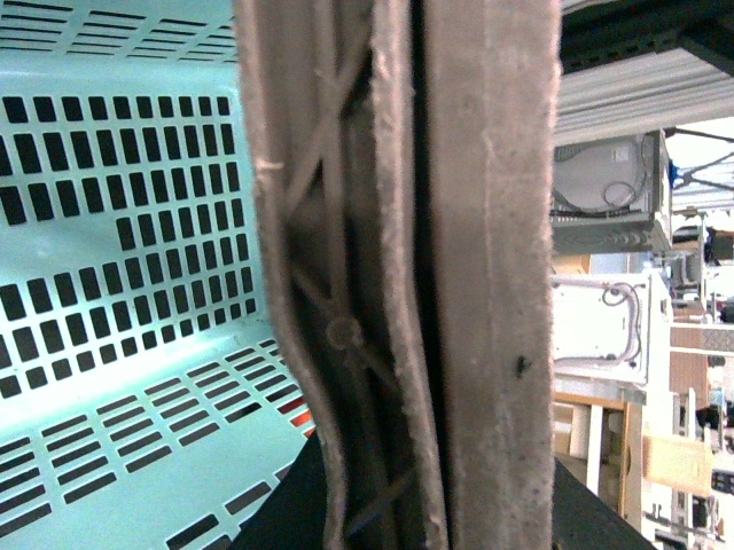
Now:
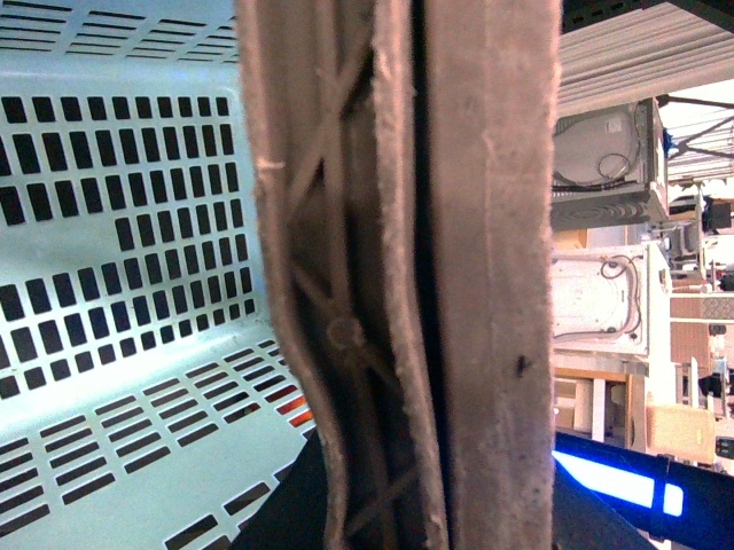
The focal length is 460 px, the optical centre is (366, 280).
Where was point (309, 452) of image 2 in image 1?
on the gripper
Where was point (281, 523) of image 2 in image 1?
on the gripper
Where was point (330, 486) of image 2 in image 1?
on the gripper
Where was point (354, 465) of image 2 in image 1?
on the gripper
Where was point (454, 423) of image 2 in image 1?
on the gripper
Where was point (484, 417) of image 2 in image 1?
on the gripper
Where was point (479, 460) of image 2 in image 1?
on the gripper
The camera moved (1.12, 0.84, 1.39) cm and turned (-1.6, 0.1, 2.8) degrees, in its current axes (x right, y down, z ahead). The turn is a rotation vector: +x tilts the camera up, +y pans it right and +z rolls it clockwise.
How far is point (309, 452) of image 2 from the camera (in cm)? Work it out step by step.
In image 1: it moves with the camera, so can't triangulate
Estimated depth ≈ 7.0 cm
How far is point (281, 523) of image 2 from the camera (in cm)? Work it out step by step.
In image 1: it moves with the camera, so can't triangulate
Estimated depth ≈ 5.8 cm
